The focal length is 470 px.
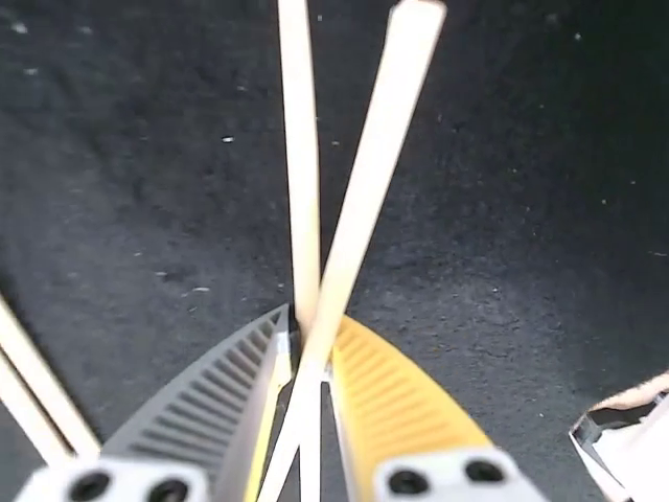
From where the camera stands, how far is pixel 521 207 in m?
0.140

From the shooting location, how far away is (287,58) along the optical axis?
0.116m

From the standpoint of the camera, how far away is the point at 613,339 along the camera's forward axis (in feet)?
0.542

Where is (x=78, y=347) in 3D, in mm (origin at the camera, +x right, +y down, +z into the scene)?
(-78, 33, 152)

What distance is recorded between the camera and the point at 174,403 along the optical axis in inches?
3.56

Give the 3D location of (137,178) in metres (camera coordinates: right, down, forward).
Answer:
(-0.050, -0.018, 0.128)

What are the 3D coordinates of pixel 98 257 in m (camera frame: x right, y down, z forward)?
(-0.065, 0.004, 0.138)

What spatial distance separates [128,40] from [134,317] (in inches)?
3.16

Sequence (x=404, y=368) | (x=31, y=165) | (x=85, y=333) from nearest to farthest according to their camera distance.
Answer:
(x=404, y=368), (x=31, y=165), (x=85, y=333)

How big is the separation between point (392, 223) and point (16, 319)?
11.8 cm

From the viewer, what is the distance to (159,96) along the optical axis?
0.119 meters

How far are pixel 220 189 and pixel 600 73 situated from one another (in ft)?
0.343

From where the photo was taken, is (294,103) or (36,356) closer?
(294,103)

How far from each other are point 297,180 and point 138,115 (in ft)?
0.141

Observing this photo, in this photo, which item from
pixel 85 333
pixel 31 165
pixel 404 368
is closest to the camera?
pixel 404 368

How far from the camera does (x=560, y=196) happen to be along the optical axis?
0.455 feet

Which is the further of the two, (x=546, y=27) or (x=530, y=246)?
(x=530, y=246)

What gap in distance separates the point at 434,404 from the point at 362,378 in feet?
0.061

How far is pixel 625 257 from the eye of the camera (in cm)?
15.0

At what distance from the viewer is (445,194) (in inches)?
5.36

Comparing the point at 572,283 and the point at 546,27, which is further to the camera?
the point at 572,283

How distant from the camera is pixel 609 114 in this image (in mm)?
129
